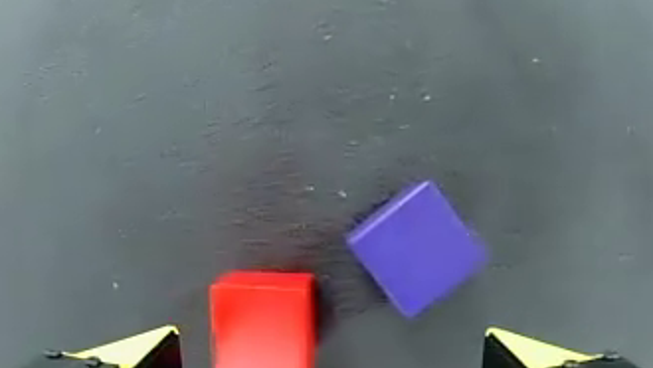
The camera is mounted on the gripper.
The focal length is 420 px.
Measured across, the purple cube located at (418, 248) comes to 0.031 m.
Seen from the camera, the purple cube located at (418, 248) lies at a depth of 0.119 m.
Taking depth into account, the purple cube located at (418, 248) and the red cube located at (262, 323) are 0.052 m apart.
